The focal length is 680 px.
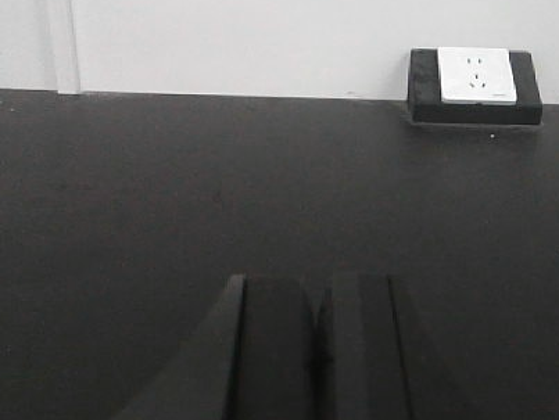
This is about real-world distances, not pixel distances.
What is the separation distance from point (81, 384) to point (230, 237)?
17.3cm

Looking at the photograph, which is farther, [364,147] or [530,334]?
[364,147]

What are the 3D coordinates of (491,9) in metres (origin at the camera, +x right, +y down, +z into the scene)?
(0.250, -0.236, 0.775)

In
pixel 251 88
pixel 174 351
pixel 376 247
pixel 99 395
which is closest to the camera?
pixel 99 395

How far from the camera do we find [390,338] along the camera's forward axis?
9.9cm

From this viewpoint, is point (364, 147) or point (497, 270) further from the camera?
point (364, 147)

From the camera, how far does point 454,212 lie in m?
0.559

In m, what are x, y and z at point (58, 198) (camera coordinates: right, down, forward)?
(-0.184, -0.010, 0.587)

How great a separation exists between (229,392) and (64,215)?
0.501 meters

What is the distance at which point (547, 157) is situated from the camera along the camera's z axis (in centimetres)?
67.0

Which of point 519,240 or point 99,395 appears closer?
point 99,395

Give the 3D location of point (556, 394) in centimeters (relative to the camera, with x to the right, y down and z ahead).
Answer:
(14.8, 9.8, 36.9)

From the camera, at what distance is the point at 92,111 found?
795 mm

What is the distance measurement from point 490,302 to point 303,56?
1.533ft

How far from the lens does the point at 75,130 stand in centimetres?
73.6

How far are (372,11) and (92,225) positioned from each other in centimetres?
43.4

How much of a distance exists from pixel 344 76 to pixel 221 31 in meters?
0.161

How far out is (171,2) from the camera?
0.812 meters

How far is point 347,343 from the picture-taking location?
9.7 cm

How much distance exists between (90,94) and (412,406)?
2.709 ft

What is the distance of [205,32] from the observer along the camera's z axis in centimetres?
82.4

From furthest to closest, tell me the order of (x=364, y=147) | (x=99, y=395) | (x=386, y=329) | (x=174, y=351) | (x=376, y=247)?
(x=364, y=147), (x=376, y=247), (x=174, y=351), (x=99, y=395), (x=386, y=329)

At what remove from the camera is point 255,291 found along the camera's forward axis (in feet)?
0.370
